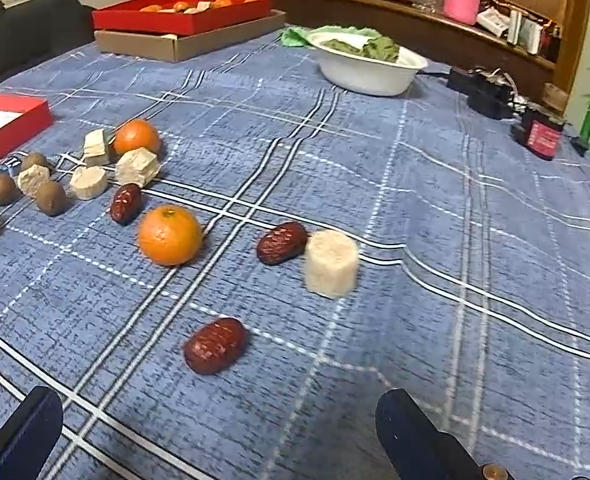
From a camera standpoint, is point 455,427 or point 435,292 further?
point 435,292

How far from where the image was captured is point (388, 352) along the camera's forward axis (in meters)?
0.167

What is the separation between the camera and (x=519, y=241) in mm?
251

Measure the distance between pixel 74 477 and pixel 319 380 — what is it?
10.8 centimetres

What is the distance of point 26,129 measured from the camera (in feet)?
0.968

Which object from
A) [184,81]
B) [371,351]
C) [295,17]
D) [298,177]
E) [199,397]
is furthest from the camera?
[295,17]

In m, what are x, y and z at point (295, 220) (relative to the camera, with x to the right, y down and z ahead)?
(0.000, -0.012, 0.233)

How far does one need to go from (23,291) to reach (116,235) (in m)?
0.066

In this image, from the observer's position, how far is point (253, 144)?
11.78 inches

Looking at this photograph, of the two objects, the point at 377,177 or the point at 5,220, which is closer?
the point at 5,220

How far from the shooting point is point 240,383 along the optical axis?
0.483ft

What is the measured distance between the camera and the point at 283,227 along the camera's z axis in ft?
0.664

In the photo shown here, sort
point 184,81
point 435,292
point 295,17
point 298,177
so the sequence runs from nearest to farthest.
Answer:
point 435,292, point 298,177, point 184,81, point 295,17

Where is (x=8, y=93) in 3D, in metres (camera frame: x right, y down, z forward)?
(-0.399, -0.237, 0.407)

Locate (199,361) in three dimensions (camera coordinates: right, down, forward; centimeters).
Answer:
(-3.8, 4.8, 14.1)

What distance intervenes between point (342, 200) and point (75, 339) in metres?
0.187

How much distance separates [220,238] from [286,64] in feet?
1.228

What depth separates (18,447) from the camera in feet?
0.191

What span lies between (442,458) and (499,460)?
0.095m

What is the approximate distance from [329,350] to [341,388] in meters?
0.020

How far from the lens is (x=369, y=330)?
175mm

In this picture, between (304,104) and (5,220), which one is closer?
(5,220)

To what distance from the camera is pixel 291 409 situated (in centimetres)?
14.1
